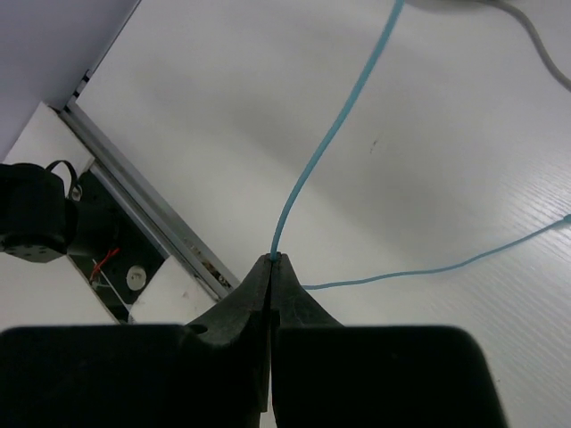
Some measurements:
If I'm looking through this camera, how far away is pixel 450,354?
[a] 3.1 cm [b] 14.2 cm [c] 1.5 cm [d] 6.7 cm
a
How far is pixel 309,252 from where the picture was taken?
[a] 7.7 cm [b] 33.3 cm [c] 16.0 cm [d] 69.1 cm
b
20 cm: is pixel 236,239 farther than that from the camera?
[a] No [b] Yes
b
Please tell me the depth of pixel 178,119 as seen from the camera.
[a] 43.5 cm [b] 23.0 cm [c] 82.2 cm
a
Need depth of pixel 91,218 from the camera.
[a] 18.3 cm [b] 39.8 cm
b
